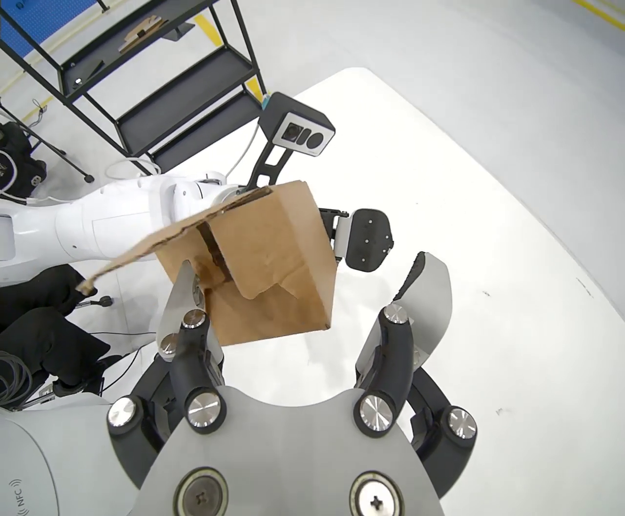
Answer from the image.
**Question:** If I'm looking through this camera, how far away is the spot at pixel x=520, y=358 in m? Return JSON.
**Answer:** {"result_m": 0.296}

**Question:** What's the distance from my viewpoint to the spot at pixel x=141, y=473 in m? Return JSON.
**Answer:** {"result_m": 0.054}

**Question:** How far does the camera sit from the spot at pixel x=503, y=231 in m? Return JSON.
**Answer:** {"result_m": 0.357}

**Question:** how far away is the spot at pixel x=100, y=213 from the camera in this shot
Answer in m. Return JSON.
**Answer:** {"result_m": 0.251}

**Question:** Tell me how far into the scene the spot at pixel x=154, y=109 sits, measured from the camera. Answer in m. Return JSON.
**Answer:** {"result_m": 1.115}

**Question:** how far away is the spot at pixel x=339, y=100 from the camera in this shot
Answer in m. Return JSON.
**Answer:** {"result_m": 0.515}

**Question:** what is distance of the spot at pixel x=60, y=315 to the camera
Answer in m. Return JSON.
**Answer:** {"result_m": 0.657}

